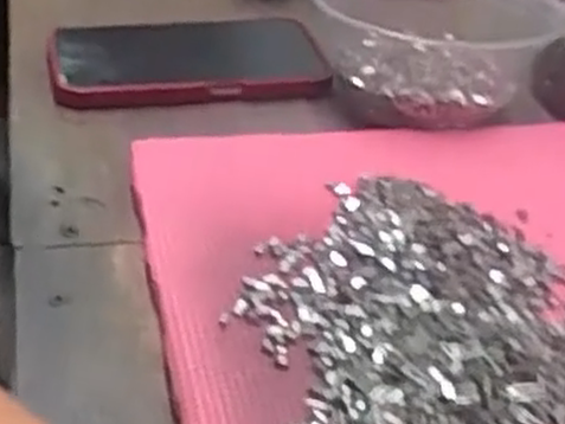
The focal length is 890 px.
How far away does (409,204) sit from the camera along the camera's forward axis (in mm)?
430

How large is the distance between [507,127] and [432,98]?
51 millimetres

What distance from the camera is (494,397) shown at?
0.35 metres

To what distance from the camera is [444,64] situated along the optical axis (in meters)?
0.52

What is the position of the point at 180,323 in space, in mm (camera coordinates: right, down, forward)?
(-43, 46, 368)

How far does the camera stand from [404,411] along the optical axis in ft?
1.11

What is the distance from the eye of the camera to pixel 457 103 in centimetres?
49.1

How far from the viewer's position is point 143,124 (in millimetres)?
488

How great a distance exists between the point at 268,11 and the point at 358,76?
12.0 centimetres

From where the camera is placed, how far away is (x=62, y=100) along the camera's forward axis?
49.6 cm

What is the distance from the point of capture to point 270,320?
368 millimetres

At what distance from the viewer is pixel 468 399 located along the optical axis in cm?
34.5

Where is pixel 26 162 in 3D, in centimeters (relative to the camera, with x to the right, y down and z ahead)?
(-13.6, -2.6, 45.6)

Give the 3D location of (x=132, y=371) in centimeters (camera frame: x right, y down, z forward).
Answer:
(-6.3, 6.6, 36.6)
